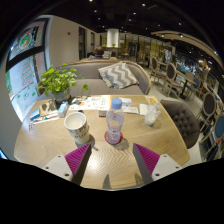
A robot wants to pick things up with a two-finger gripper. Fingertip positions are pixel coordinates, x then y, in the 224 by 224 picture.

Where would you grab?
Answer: [[106, 107], [125, 111]]

